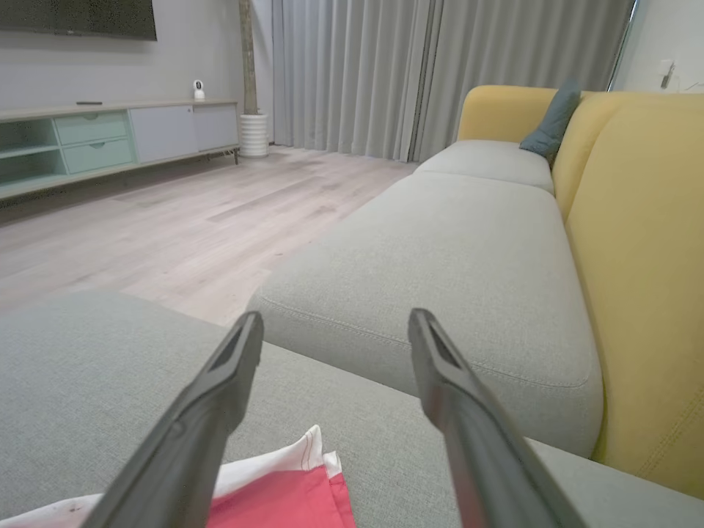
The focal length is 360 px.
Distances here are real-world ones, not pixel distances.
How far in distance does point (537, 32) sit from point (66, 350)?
370.3 centimetres

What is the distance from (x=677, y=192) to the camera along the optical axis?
500mm

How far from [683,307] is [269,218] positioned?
178.0cm

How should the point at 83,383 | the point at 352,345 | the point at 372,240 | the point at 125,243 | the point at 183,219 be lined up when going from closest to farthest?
the point at 83,383
the point at 352,345
the point at 372,240
the point at 125,243
the point at 183,219

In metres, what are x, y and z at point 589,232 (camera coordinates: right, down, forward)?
(0.562, -0.073, 0.888)

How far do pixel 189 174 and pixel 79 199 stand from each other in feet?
2.662

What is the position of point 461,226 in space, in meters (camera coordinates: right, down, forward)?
(0.253, -0.085, 0.862)

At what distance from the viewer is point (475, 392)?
7.8 cm

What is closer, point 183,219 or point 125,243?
point 125,243

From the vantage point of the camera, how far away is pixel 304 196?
236.4cm

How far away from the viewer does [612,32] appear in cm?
282.7

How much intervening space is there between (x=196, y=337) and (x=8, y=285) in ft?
4.183

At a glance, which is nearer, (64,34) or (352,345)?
(352,345)

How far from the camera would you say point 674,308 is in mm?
411

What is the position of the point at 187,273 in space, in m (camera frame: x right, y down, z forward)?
(-0.629, 0.034, 1.342)

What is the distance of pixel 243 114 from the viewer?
11.093 feet

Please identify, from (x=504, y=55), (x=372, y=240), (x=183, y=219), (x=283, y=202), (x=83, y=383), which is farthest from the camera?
(x=504, y=55)

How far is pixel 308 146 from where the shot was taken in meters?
4.065

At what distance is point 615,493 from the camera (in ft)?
0.957

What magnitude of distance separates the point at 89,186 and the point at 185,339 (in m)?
2.527

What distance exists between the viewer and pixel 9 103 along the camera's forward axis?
5.988 ft

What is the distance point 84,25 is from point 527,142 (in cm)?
262.2

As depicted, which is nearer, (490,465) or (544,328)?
(490,465)
